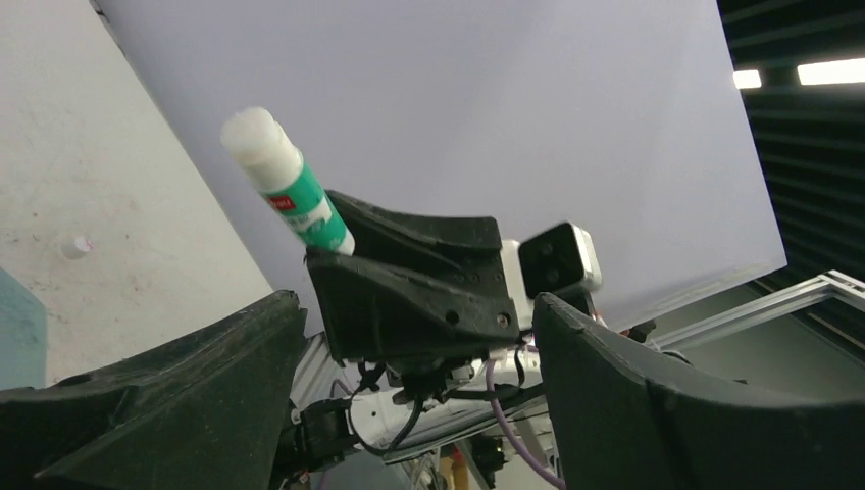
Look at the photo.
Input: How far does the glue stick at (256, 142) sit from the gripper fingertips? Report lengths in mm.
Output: 69 millimeters
